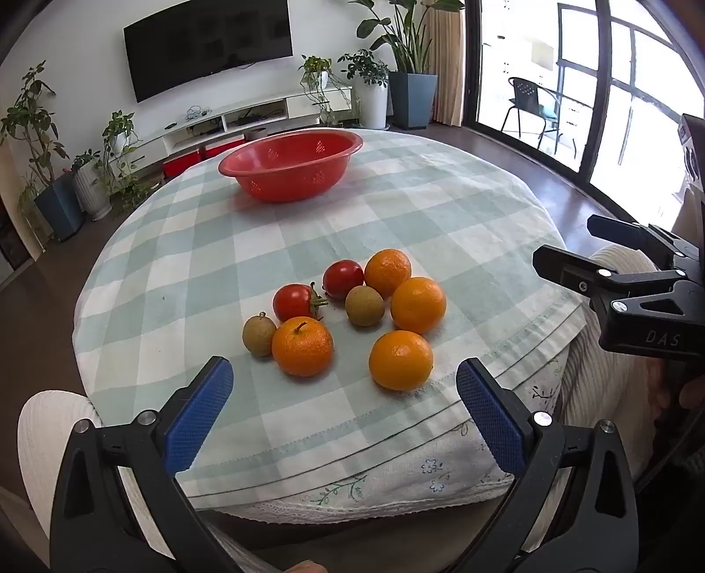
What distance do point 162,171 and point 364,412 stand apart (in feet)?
8.004

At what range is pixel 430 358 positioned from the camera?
0.482ft

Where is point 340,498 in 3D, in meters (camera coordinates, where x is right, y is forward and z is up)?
(-0.002, 0.117, -0.118)

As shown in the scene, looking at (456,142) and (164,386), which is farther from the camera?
(456,142)

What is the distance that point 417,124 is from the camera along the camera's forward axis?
2.077m

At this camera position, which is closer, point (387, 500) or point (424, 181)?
point (387, 500)

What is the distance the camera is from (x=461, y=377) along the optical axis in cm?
10.2

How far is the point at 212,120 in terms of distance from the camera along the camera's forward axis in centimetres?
174.0

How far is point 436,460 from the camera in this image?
125 millimetres

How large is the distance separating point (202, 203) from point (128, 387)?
0.959 ft

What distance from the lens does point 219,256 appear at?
0.267m

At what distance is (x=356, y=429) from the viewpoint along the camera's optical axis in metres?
0.142

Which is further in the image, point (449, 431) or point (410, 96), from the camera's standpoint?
point (410, 96)

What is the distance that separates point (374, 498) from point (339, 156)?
31.1 centimetres

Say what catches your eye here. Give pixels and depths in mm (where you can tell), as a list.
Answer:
- red colander bowl (290, 165)
- checked worktop (396, 211): 305 mm

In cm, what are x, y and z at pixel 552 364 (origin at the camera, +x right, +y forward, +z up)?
(15.8, 15.5, -6.1)

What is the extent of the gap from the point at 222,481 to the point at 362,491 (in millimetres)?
82

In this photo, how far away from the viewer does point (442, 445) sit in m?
0.130
